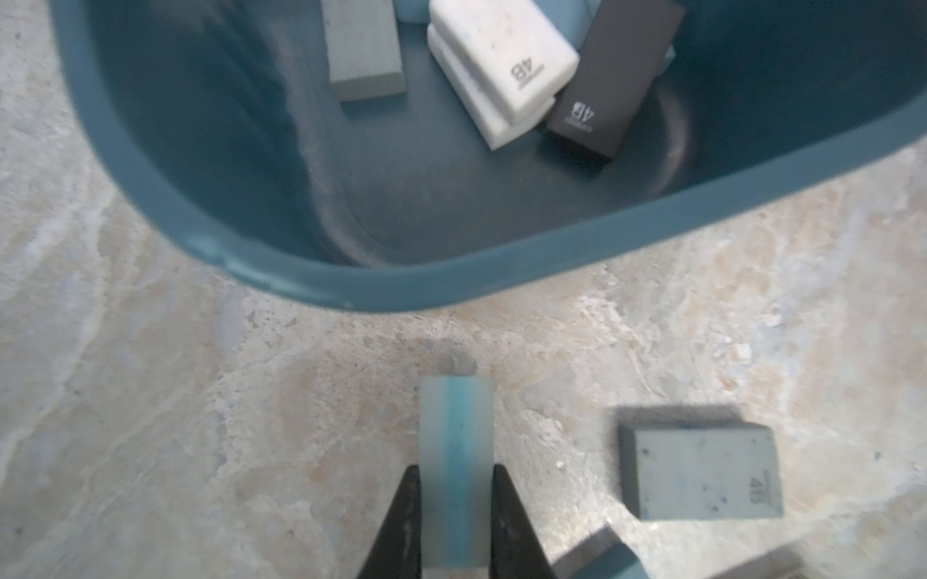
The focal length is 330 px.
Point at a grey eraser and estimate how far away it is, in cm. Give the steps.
Location: (703, 473)
Edges: (621, 473), (778, 470)
Size in pixels = √((778 - 621)² + (473 - 470)²) = 157 px
True size ≈ 4.6 cm
Distance = focal length · true size / size in pixels = 330 · 4.6 / 157 = 9.7 cm
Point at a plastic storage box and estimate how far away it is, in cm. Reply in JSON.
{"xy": [355, 206], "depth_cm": 11.1}
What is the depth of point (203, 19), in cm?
8.2
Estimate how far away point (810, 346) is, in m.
0.11
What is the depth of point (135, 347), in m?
0.11
